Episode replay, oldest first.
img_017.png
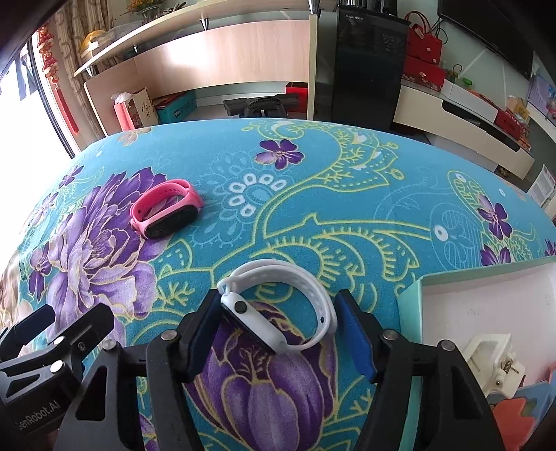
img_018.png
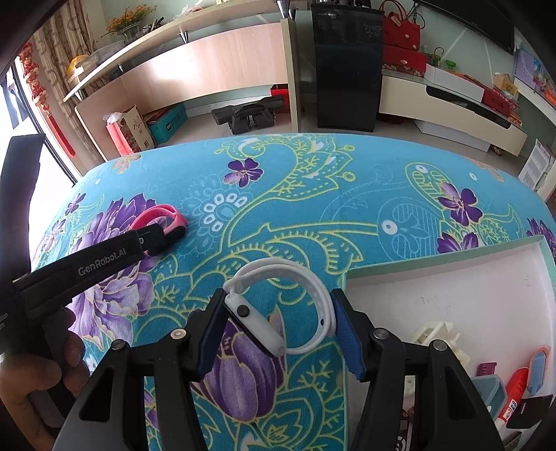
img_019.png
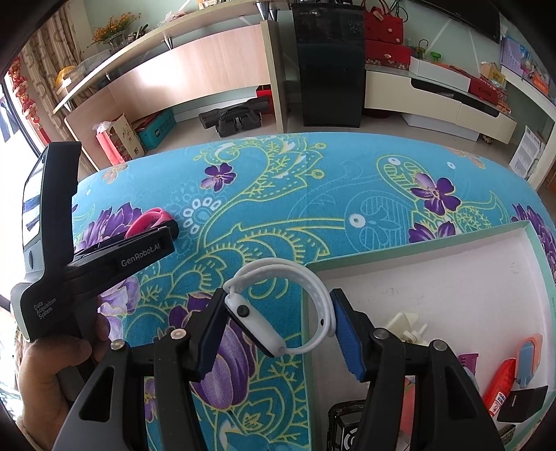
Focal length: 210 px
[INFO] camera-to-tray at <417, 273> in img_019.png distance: 144 mm
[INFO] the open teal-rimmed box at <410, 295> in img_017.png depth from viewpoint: 95 mm
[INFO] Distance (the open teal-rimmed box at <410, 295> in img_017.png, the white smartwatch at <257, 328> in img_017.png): 81 mm
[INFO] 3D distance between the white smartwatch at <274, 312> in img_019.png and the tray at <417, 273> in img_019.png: 119 mm
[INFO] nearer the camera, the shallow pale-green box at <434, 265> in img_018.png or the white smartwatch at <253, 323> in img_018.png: the white smartwatch
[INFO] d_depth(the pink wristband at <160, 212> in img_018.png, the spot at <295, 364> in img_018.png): 73 mm
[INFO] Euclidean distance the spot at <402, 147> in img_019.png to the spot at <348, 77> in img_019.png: 874 mm
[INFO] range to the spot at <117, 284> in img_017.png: 126 mm
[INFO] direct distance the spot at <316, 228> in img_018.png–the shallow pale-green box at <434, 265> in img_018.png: 101 mm
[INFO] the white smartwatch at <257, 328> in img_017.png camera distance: 85 mm
